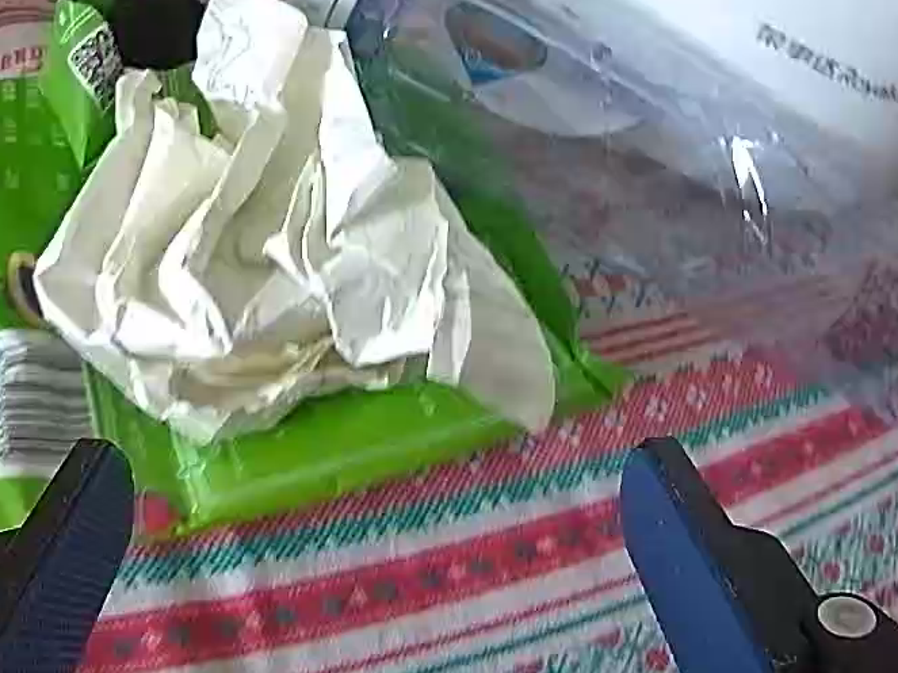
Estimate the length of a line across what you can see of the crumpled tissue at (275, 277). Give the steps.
Physical size: about 7.7 cm
Opposite edges: (117, 390), (432, 167)
Size in the image = sqrt((432 - 117)^2 + (390 - 167)^2) = 386 px
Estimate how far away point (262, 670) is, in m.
0.155
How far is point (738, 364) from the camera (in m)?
0.232
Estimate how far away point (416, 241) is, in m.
0.148
